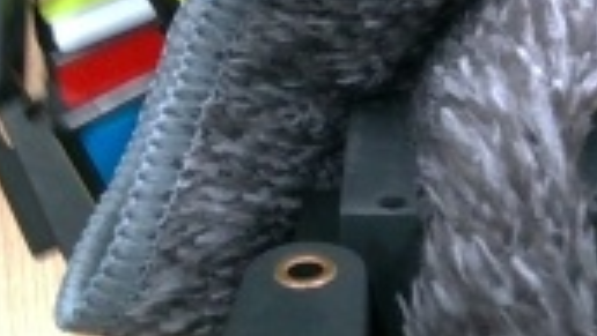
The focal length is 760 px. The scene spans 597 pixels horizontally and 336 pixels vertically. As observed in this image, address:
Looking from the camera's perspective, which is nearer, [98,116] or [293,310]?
[293,310]

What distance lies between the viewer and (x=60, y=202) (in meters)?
0.116

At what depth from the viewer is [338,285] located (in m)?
0.068

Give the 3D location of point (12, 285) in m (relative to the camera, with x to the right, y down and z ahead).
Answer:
(-0.077, 0.031, 0.222)

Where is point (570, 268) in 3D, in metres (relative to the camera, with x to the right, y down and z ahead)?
(0.025, 0.009, 0.068)

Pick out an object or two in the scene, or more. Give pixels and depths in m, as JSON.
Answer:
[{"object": "cube", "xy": [105, 46], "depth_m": 0.119}]

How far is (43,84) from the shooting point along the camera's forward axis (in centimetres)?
11.8

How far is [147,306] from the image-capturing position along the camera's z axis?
3.62 inches

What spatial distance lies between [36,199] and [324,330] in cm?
6.9

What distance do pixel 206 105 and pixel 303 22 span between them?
0.047ft

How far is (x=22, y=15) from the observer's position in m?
0.121

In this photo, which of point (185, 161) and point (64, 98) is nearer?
point (185, 161)

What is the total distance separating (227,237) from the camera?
0.092 meters

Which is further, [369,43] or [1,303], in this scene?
[1,303]

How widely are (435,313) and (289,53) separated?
32 mm

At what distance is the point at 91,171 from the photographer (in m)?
0.117

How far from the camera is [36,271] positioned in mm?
225

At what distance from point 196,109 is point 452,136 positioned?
0.028 meters
